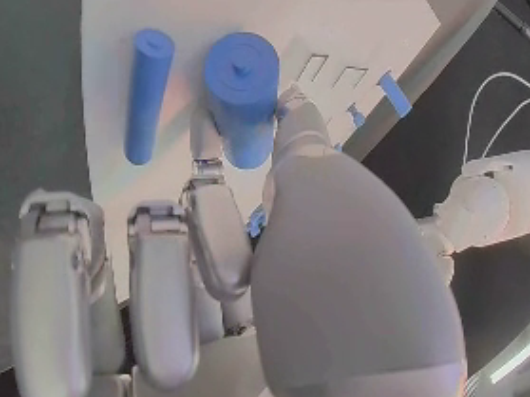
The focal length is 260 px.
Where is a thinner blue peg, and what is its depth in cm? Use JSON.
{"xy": [149, 94], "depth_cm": 8.4}
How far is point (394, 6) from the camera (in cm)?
17.3
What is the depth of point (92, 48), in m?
0.071
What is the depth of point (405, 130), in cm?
73.6
